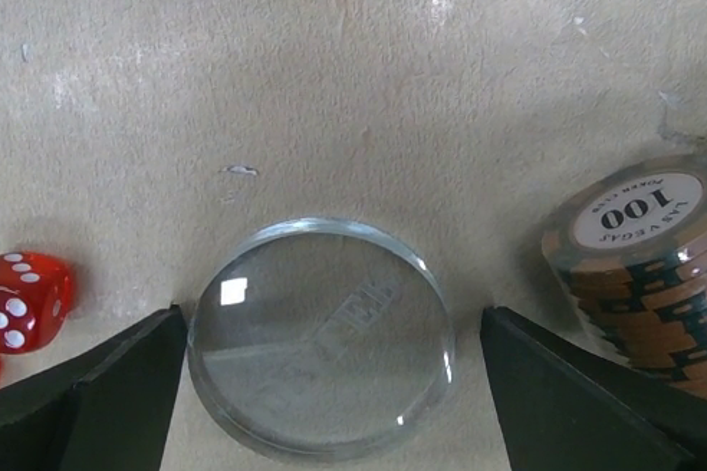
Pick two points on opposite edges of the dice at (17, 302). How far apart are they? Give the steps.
Physical span ≈ 2.3 cm
Edge pixels: (10, 354), (24, 251)
Apparent span = √((24 − 10)² + (354 − 251)²) = 104 px
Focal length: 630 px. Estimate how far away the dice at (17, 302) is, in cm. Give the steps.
Depth = focal length × physical span ÷ apparent span = 630 × 2.3 ÷ 104 = 13.9 cm
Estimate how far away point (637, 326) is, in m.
0.114
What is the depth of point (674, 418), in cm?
7.3
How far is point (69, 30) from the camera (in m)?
0.136
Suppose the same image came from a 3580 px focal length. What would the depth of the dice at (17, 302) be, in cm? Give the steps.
Depth = focal length × physical span ÷ apparent span = 3580 × 2.3 ÷ 104 = 79.2 cm
